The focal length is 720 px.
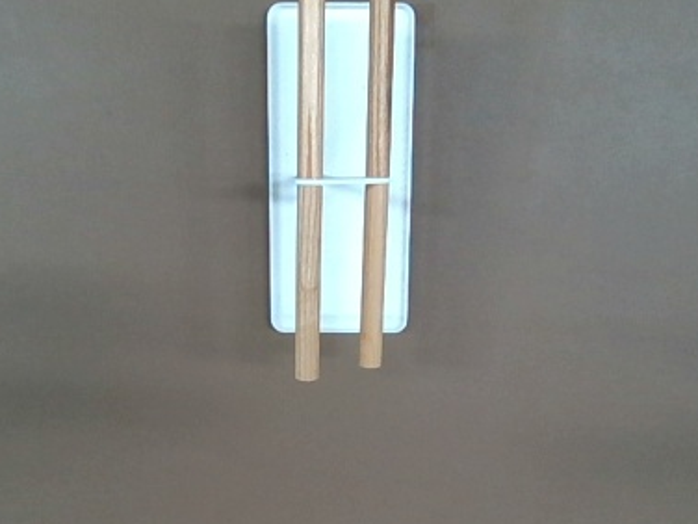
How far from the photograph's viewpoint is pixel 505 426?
1.888 ft

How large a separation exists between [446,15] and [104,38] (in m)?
0.25

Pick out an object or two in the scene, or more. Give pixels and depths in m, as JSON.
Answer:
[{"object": "rack", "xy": [344, 251], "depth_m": 0.511}]

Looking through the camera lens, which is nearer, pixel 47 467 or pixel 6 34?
pixel 6 34

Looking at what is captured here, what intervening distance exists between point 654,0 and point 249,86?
29.5 centimetres

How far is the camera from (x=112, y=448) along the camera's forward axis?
0.57m

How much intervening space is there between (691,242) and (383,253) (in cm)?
25.8

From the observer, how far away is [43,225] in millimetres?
545

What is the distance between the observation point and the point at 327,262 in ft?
1.69

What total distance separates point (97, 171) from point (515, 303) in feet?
1.09

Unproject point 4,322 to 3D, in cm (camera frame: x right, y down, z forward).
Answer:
(-27.2, 4.7, 55.2)

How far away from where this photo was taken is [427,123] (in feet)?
1.78

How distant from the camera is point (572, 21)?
538 millimetres

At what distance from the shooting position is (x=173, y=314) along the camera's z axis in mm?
556

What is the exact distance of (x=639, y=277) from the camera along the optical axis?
0.56 m

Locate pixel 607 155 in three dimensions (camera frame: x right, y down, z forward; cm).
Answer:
(19.1, -7.8, 55.1)

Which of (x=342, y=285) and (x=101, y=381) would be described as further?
(x=101, y=381)
